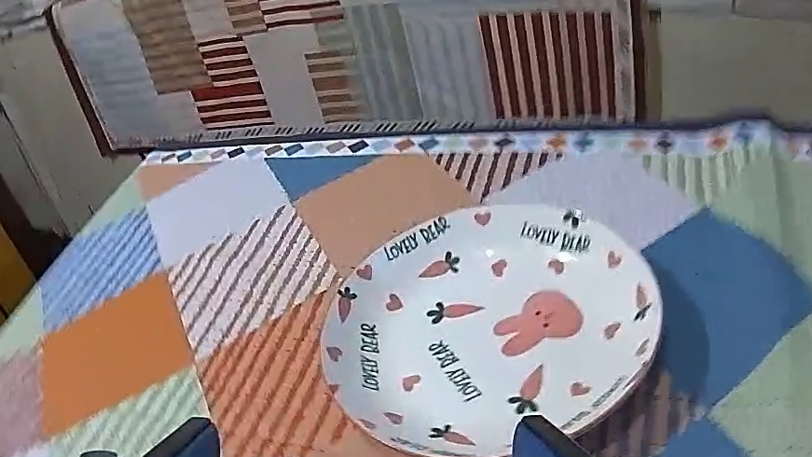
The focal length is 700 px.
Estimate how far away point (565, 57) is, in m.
1.214
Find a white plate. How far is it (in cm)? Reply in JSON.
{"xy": [483, 320], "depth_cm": 42.7}
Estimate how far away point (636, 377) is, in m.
0.334
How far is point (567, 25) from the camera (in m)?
1.170
